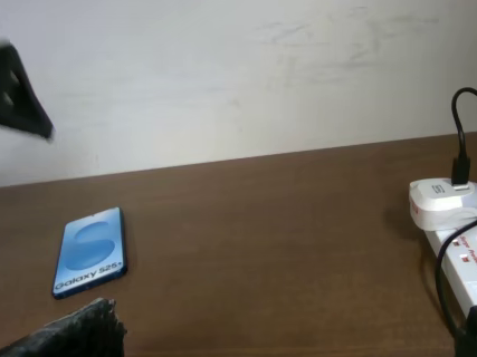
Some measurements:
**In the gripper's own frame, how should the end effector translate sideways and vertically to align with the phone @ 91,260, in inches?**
9.1 inches to the left, 6.8 inches down.

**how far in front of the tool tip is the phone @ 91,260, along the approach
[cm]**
26.6 centimetres.

